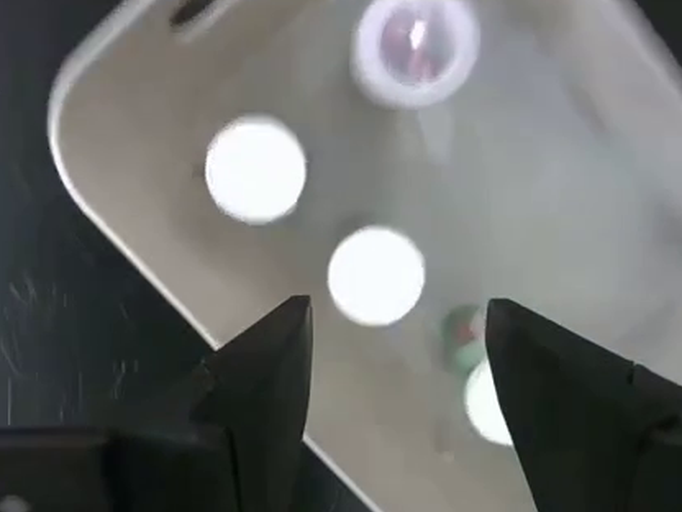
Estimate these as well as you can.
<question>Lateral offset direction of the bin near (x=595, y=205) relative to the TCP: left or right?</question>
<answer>right</answer>
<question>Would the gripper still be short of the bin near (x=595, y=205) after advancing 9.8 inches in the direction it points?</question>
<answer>no</answer>
